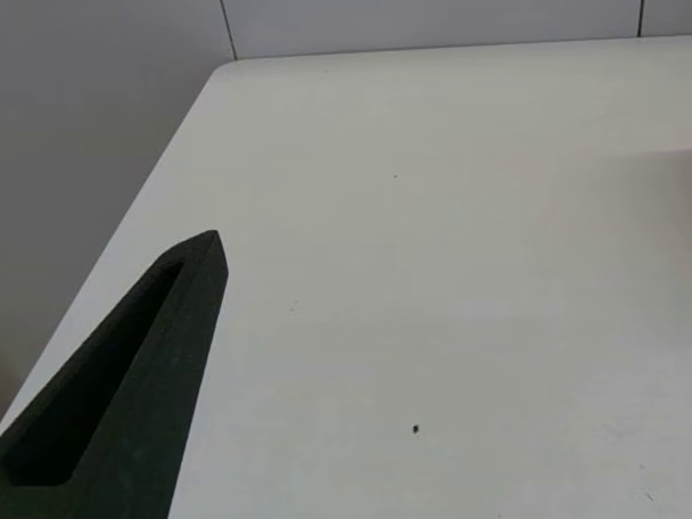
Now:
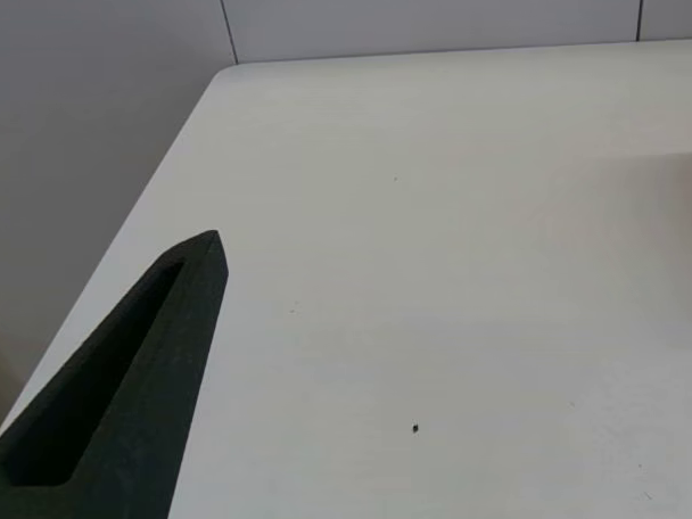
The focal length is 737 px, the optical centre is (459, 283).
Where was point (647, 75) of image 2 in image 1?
[648, 72]
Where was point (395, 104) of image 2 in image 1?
[395, 100]
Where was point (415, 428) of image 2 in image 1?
[416, 429]
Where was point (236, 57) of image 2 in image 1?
[234, 53]
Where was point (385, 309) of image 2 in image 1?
[385, 307]
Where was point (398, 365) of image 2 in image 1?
[399, 364]
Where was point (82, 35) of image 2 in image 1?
[80, 31]
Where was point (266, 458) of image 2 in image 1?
[265, 457]
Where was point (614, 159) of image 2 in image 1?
[615, 157]
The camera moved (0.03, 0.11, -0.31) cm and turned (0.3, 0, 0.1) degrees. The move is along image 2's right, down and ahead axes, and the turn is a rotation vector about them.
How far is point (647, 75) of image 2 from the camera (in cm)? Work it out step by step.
In image 1: (648, 72)
Lens distortion: small
Without the rotation = (648, 72) rotated by (-0.3, 0, -0.1) degrees = (647, 76)
Parallax in y = 76 - 75 = 1 px, too small to triangulate
Depth by eye: about 65.0 cm
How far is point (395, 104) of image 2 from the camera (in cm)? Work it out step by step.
In image 1: (395, 100)
Lens distortion: small
Without the rotation = (395, 100) rotated by (-0.3, 0, -0.1) degrees = (395, 104)
Parallax in x = 395 - 395 = 0 px, too small to triangulate
Depth by eye: about 62.2 cm
